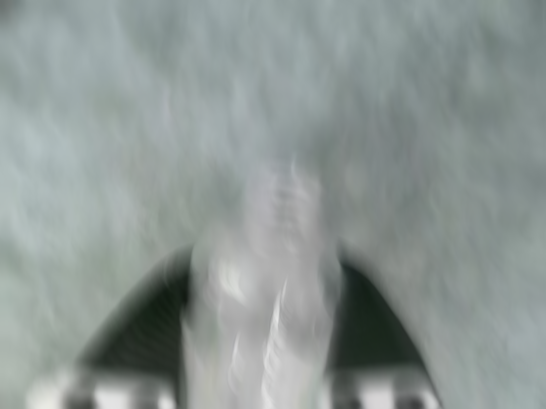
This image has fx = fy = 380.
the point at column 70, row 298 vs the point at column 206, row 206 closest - the point at column 206, row 206
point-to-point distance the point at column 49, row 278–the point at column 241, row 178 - 9 cm
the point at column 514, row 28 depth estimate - 11 cm
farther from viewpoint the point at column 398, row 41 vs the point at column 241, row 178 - the point at column 241, row 178
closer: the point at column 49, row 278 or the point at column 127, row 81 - the point at column 127, row 81
